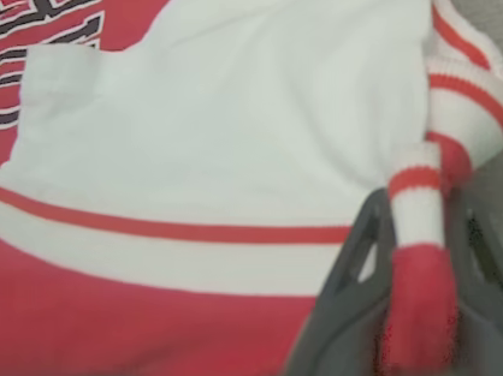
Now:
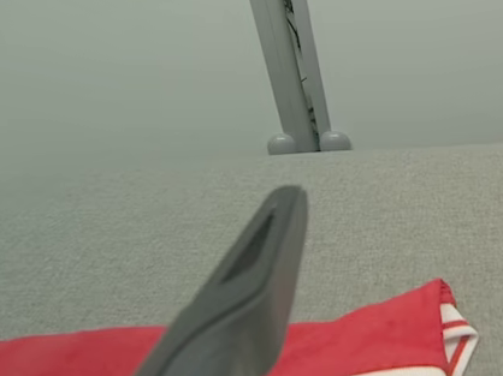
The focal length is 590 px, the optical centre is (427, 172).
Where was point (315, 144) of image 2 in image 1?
out of view
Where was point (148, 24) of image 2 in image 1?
out of view
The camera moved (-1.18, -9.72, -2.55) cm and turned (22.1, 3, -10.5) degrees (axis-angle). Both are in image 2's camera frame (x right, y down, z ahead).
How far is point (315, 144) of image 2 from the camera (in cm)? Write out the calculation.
In image 1: out of view, so can't triangulate
Depth by eye ≈ 77.3 cm
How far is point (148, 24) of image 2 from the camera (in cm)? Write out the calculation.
In image 1: out of view, so can't triangulate
Depth by eye ≈ 68.9 cm
